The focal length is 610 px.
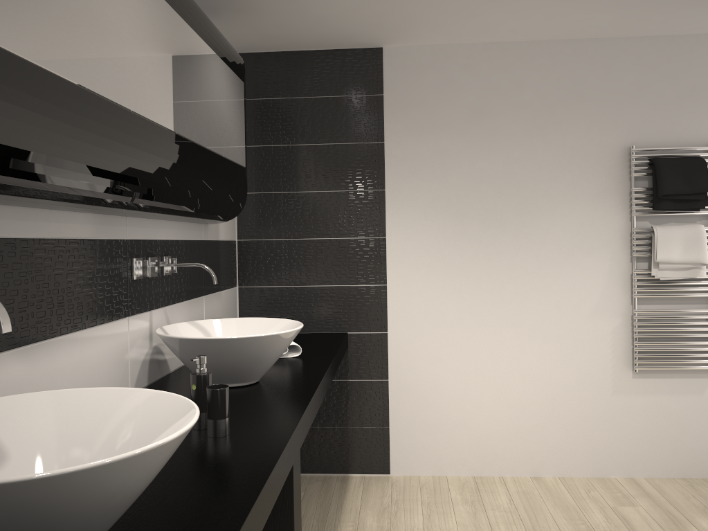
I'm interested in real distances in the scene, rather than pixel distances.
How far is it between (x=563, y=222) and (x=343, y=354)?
1476 millimetres

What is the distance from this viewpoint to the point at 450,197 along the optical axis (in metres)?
3.58

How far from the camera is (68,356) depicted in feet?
5.88

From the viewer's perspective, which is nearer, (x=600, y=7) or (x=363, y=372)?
(x=600, y=7)

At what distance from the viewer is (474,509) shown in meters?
3.19

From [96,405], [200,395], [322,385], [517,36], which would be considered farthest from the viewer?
[517,36]

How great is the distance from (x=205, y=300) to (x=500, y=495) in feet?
6.19

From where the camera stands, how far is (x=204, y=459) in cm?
154

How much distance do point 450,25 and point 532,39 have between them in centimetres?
56

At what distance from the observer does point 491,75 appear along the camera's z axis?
353cm

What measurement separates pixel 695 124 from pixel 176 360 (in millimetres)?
3070

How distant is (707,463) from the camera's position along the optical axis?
11.6 feet

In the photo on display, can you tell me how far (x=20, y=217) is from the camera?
5.13 ft

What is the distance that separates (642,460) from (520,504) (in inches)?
33.9

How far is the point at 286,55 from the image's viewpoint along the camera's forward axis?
3.61 meters

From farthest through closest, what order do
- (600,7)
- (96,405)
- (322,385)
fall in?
1. (600,7)
2. (322,385)
3. (96,405)

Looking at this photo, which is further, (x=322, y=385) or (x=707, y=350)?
(x=707, y=350)

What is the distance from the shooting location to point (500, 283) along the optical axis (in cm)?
357

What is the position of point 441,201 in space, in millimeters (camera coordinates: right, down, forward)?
(514, -373, 3579)

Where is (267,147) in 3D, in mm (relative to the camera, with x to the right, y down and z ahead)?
(-515, -705, 3634)

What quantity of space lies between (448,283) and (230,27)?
186 cm

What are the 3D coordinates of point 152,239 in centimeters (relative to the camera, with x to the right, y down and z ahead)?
(-79, -10, 241)

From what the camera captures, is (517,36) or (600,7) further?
(517,36)
